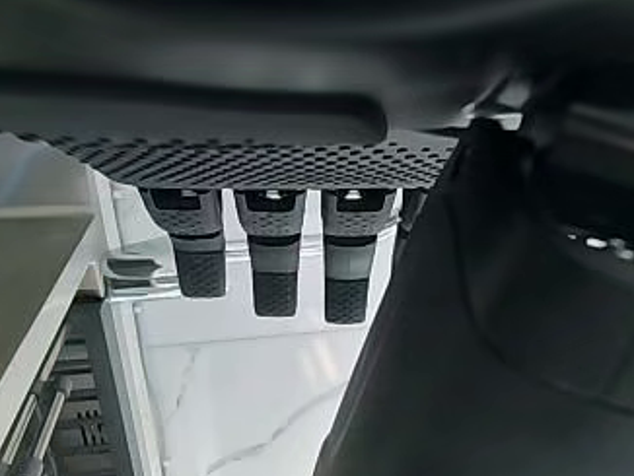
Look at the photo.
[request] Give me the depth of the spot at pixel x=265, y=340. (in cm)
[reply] approx. 64 cm
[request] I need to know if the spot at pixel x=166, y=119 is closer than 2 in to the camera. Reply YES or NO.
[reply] NO
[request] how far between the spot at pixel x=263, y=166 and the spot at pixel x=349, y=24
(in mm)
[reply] approx. 43 mm
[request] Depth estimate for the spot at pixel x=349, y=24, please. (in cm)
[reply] approx. 5 cm
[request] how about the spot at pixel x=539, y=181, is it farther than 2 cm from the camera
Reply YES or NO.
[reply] YES
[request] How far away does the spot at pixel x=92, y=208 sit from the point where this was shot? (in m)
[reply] approx. 0.48 m
